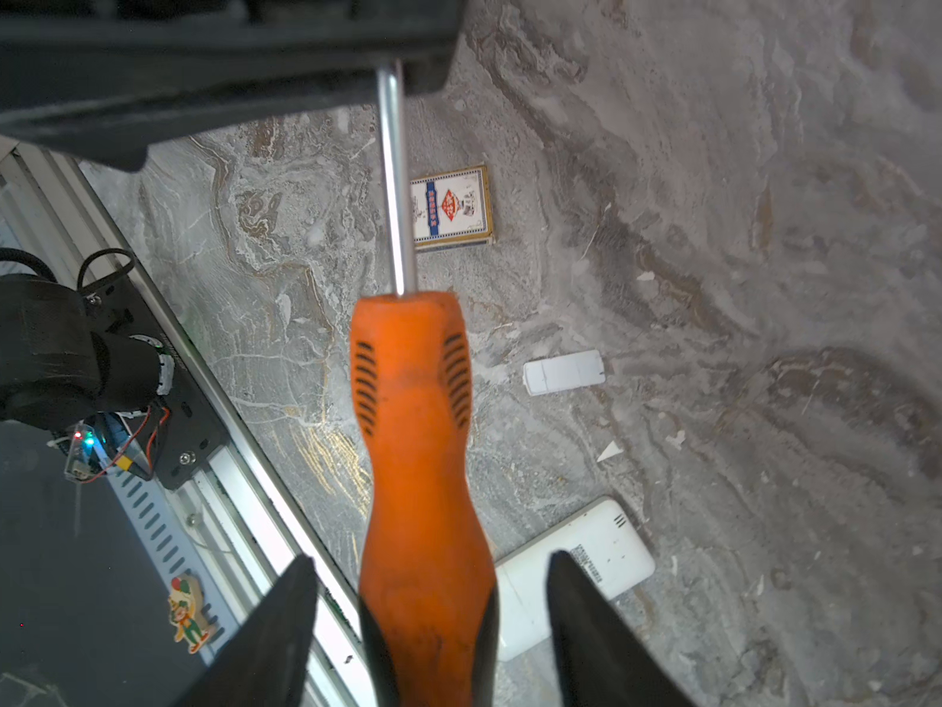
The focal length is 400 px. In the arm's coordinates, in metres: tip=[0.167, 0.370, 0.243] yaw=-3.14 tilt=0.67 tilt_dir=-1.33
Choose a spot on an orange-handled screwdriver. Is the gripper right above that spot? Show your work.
Orange-handled screwdriver: at (416, 442)
Spot straight below the gripper: (426, 575)
Offset right in the image ≈ 0.004 m
Offset up in the image ≈ 0.030 m
Image right, in the arm's axes = (cos(yaw), sin(yaw)) = (cos(-3.14), sin(-3.14)) = (-1.000, -0.002)
Image up, in the arm's axes = (-sin(yaw), cos(yaw)) = (0.002, -1.000)
Move = offset right * image right + offset up * image up = 0.004 * (-1.000, -0.002) + 0.030 * (0.002, -1.000) = (-0.004, -0.030) m
Target = tip + move = (0.167, 0.370) + (-0.004, -0.030) = (0.163, 0.340) m
Length of the move = sqrt((-0.004)^2 + (-0.030)^2) = 0.030 m
Lined up (within 0.02 m)? 0.030 >= 0.02, so no
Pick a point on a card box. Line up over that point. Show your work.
Card box: at (450, 206)
Spot straight below the gripper: (426, 575)
Offset right in the image ≈ -0.016 m (measured in the arm's xy plane; from this camera angle, the point appears right of the landing spot)
Offset up in the image ≈ 0.201 m
Image right, in the arm's axes = (cos(yaw), sin(yaw)) = (cos(-3.14), sin(-3.14)) = (-1.000, -0.002)
Image up, in the arm's axes = (-sin(yaw), cos(yaw)) = (0.002, -1.000)
Move = offset right * image right + offset up * image up = -0.016 * (-1.000, -0.002) + 0.201 * (0.002, -1.000) = (0.016, -0.201) m
Target = tip + move = (0.167, 0.370) + (0.016, -0.201) = (0.183, 0.169) m
Length of the move = sqrt(0.016^2 + (-0.201)^2) = 0.202 m
Lined up before the move (within 0.02 m)? 0.202 >= 0.02, so no
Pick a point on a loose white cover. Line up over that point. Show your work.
Loose white cover: at (563, 372)
Spot straight below the gripper: (426, 575)
Offset right in the image ≈ 0.069 m
Offset up in the image ≈ 0.071 m
Image right, in the arm's axes = (cos(yaw), sin(yaw)) = (cos(-3.14), sin(-3.14)) = (-1.000, -0.002)
Image up, in the arm's axes = (-sin(yaw), cos(yaw)) = (0.002, -1.000)
Move = offset right * image right + offset up * image up = 0.069 * (-1.000, -0.002) + 0.071 * (0.002, -1.000) = (-0.069, -0.071) m
Target = tip + move = (0.167, 0.370) + (-0.069, -0.071) = (0.098, 0.299) m
Length of the move = sqrt((-0.069)^2 + (-0.071)^2) = 0.099 m
Lined up before the move (within 0.02 m)? 0.099 >= 0.02, so no
